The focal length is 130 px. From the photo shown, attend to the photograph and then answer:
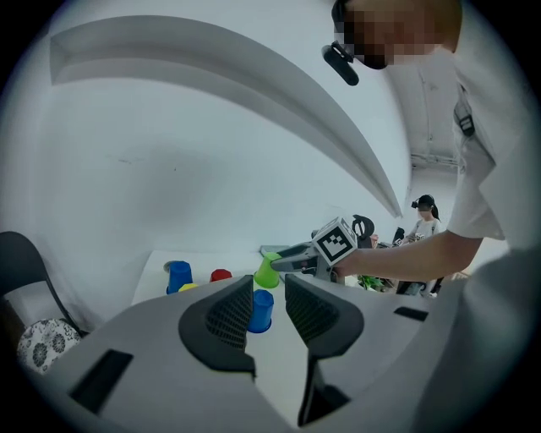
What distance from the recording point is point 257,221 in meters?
0.545

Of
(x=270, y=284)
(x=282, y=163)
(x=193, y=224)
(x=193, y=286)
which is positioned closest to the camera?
(x=193, y=286)

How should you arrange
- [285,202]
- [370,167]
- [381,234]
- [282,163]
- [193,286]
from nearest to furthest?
[193,286]
[282,163]
[285,202]
[370,167]
[381,234]

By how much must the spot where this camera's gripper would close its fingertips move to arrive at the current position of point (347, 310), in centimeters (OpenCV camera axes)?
(3.2, -0.4, -6.0)

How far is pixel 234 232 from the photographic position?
50.5 centimetres

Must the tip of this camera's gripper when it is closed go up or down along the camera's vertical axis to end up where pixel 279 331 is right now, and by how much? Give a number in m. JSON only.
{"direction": "down", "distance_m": 0.212}

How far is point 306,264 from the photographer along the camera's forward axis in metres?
0.264

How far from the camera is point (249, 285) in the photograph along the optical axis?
0.106 metres

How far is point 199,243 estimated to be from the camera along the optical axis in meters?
0.441

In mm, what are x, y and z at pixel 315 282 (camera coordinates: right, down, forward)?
(37, 55, 92)

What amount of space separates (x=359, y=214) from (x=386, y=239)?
2.583 metres

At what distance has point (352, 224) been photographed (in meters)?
0.817

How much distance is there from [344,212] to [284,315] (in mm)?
881

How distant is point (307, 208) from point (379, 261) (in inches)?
19.10

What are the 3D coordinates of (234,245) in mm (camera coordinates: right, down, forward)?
(-148, 131, 520)

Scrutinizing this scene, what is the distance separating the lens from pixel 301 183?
61.0 cm

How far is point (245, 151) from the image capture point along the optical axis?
439 mm

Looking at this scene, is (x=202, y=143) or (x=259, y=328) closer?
(x=259, y=328)

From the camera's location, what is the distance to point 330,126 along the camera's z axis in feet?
1.894

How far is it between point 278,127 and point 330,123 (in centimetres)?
31.1

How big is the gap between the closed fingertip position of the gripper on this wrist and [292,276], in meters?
0.014

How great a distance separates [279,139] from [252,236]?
1.423ft

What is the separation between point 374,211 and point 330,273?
1.654 metres

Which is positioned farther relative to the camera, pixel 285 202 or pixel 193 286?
pixel 285 202

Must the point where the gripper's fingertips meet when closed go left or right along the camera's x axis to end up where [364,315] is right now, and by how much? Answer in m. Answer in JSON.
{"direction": "right", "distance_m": 0.040}

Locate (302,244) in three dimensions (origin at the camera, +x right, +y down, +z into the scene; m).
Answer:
(0.090, 0.084, 0.341)
